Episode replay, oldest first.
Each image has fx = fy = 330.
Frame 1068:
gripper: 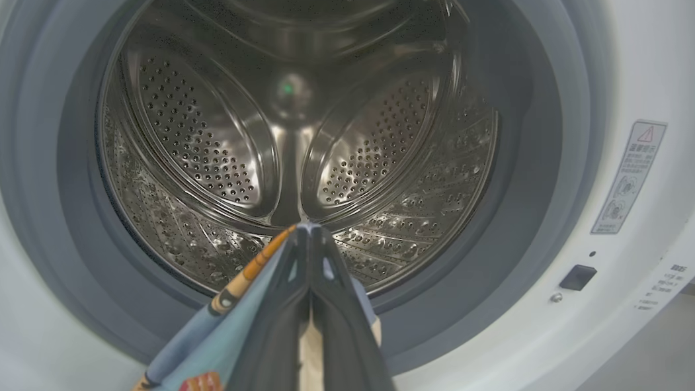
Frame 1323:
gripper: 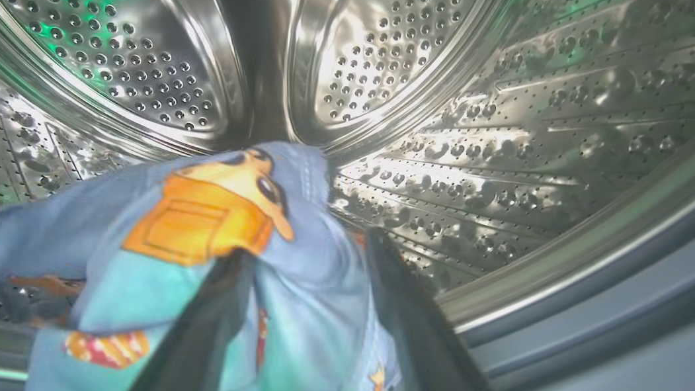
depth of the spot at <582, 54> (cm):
26
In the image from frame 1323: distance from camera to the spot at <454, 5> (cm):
32
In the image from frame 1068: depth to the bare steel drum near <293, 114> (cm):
51
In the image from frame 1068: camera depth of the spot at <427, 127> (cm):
57
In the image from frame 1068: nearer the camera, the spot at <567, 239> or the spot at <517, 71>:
spot at <517, 71>
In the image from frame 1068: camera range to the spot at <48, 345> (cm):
19
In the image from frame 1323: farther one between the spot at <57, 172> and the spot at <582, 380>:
spot at <57, 172>
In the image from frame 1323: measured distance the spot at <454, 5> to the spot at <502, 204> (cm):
20
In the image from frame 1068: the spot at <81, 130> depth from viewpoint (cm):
15
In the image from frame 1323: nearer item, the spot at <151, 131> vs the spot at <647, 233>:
spot at <647, 233>
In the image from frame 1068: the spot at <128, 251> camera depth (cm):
23
